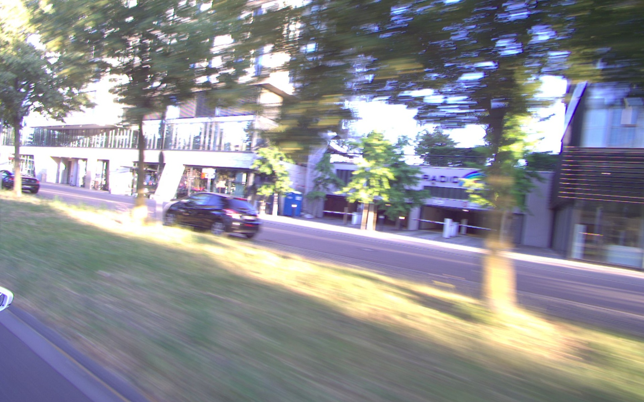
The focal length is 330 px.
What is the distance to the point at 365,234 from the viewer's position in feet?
61.3

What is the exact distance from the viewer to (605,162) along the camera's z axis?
47.6 ft

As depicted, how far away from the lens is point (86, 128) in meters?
38.1

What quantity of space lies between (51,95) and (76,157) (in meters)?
31.5

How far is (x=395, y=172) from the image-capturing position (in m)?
24.7

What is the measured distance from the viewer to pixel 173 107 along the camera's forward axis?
11.8 m

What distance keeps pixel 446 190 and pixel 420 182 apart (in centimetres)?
233

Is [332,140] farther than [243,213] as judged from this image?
No

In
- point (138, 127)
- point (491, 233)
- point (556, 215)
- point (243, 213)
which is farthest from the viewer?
point (556, 215)

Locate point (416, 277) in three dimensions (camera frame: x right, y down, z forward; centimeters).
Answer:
(232, 162, 825)

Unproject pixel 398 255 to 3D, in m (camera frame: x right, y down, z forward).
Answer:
(2.79, 1.60, 12.21)

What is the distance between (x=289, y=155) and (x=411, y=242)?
43.1 ft

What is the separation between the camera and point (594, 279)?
11.1 meters

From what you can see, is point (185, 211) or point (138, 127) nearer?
point (138, 127)

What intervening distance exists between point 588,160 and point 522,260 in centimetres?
572

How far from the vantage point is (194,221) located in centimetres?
1154

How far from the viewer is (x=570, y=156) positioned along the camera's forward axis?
15.4 metres

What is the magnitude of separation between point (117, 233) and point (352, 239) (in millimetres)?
9749

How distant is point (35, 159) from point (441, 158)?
5417 cm

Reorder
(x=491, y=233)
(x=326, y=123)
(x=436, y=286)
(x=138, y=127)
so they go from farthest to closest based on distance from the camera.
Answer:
(x=138, y=127), (x=436, y=286), (x=491, y=233), (x=326, y=123)

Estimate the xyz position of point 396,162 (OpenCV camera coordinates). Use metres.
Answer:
(5.65, -3.46, 25.37)

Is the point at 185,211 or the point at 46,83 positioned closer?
the point at 185,211

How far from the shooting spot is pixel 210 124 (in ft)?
92.9
